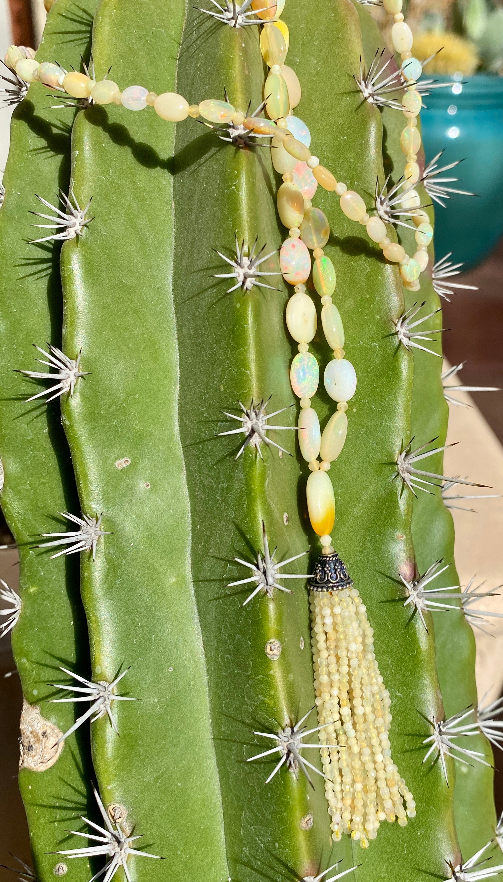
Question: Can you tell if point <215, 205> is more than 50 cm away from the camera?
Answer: No.

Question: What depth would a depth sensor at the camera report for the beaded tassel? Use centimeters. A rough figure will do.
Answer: 21

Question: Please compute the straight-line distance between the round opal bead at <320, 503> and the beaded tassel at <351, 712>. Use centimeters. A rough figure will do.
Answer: 5

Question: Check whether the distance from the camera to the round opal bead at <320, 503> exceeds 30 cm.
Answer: No.

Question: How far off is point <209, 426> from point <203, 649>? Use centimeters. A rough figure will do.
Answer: 5

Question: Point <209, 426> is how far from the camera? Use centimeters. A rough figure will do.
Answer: 20

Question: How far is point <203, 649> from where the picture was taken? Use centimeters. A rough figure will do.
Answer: 21

